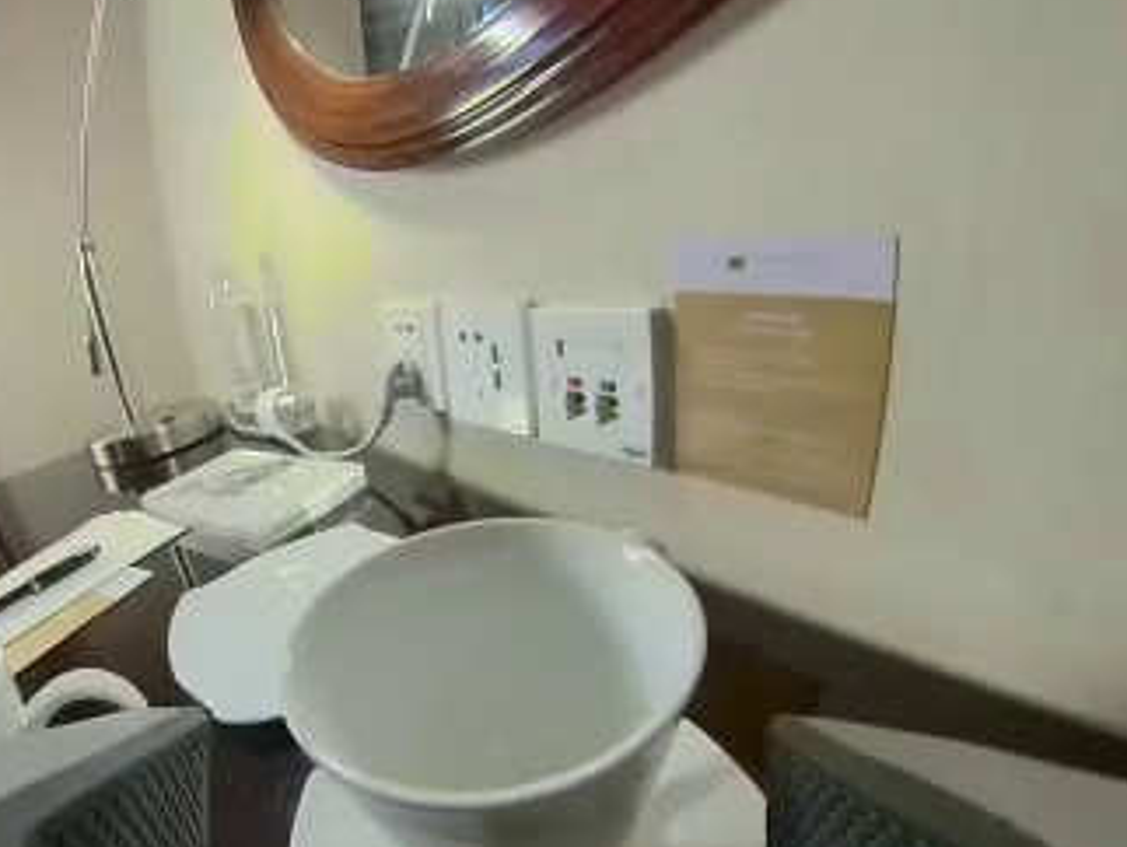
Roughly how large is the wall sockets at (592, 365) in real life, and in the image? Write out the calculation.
Actual size ≈ 8.3 cm
Edges: (590, 451), (595, 308)
Size in pixels = √((595 − 590)² + (451 − 308)²) = 143 px
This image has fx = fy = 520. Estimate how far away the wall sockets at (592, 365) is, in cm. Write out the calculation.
Distance = focal length × actual size / size in pixels = 520 × 8.3 / 143 = 30.2 cm
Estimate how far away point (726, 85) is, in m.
0.189
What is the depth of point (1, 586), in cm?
32.1
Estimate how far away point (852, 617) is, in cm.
21.4
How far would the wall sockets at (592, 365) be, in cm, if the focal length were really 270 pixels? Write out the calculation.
Distance = focal length × actual size / size in pixels = 270 × 8.3 / 143 = 15.7 cm
